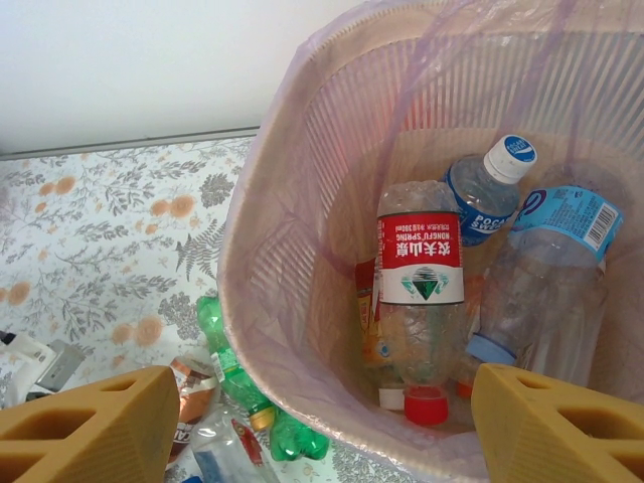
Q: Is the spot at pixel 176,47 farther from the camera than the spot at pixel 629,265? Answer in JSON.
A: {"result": true}
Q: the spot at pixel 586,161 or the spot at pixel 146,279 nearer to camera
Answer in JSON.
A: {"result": "spot at pixel 586,161"}
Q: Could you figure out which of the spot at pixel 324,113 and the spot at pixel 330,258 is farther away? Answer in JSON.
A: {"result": "spot at pixel 330,258"}
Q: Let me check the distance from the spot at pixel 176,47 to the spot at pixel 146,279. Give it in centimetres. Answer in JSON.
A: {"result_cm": 34}
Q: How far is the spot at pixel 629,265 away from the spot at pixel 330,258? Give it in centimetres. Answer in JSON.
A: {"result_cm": 22}
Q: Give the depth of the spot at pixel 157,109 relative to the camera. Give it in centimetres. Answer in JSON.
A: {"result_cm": 69}
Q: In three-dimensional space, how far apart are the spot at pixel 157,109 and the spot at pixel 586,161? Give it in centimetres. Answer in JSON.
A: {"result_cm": 65}
